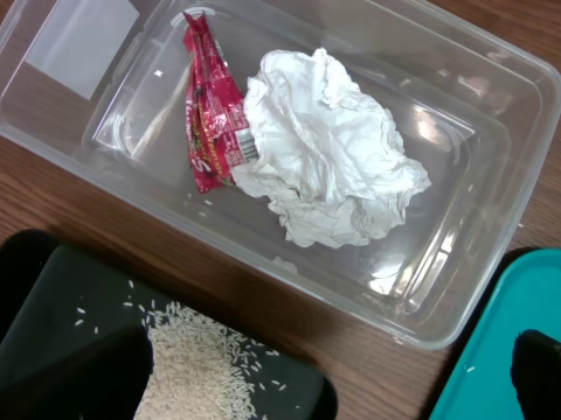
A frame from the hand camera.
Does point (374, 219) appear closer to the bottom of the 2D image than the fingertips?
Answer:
No.
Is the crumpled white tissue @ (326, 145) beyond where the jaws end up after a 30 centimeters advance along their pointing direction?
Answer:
no
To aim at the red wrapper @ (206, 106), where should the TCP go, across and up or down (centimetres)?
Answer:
The offset is 10.0 centimeters left and 1.5 centimeters up.
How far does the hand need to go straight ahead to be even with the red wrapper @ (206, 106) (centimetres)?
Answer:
Approx. 23.5 centimeters.
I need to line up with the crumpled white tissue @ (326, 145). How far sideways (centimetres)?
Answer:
It's 0.5 centimeters left.
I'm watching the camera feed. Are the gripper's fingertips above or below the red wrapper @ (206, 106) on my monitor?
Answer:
In the frame, the gripper's fingertips are below the red wrapper @ (206, 106).
